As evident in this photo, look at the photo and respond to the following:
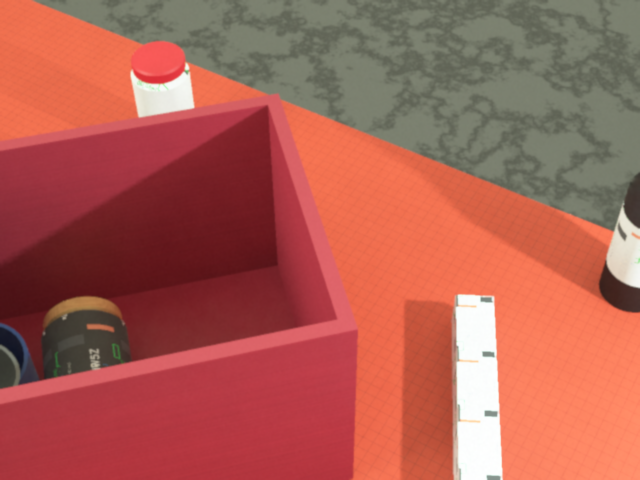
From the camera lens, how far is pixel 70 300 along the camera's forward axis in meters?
0.932

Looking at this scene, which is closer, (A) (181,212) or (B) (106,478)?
(B) (106,478)

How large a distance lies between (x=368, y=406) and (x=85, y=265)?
29.8cm

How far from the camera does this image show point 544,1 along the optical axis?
9.511ft

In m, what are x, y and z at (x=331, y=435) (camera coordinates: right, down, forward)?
(0.009, 0.158, 0.834)

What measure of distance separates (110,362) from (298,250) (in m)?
0.190

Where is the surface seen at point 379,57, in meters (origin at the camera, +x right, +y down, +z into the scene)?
(0.158, -0.484, 2.745)

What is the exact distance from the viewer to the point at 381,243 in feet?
3.527

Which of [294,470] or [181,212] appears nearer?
[294,470]

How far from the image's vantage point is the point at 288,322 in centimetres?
100.6

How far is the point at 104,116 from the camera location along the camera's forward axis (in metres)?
1.207

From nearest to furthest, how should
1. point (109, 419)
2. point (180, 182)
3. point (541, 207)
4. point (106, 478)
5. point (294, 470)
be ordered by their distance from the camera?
point (109, 419), point (106, 478), point (294, 470), point (180, 182), point (541, 207)

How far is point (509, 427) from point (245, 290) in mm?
290

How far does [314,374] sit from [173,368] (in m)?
0.109

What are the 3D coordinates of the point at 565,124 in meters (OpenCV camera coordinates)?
(0.609, -0.287, 2.569)

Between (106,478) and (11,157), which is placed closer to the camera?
(106,478)

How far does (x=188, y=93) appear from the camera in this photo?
1097mm

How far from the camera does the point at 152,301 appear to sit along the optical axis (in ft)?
3.360

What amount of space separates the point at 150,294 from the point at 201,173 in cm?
16.4

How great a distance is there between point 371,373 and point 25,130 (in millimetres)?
512

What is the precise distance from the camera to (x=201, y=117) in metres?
0.881

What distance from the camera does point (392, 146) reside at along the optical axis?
117.0cm

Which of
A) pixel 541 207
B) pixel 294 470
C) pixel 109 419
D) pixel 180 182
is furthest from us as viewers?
pixel 541 207
